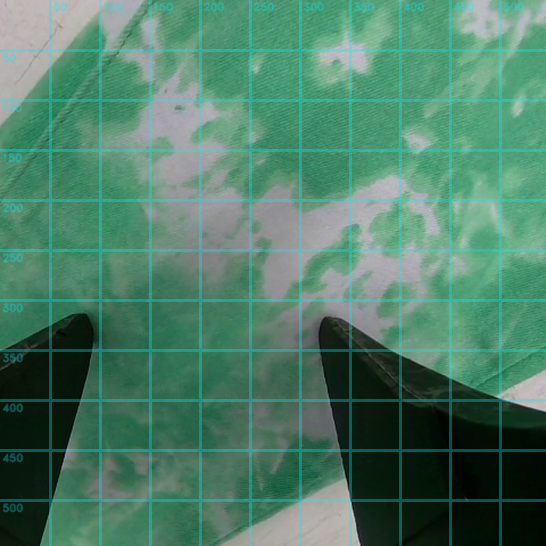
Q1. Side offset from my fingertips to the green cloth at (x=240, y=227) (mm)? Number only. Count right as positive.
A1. 11

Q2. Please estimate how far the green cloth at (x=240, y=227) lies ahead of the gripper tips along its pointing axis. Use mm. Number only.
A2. 17

